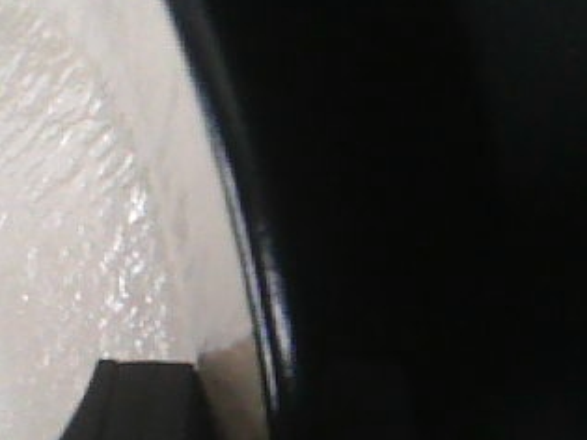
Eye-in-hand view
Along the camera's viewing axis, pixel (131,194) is 142mm out.
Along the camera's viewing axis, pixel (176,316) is 140mm out.
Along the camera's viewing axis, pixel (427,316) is 128mm out.
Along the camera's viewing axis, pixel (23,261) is 175mm out.
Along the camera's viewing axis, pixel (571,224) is 131mm out.
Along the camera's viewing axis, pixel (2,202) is 175mm out.
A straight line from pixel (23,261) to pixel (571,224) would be 101mm long.
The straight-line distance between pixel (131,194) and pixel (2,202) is 45mm.
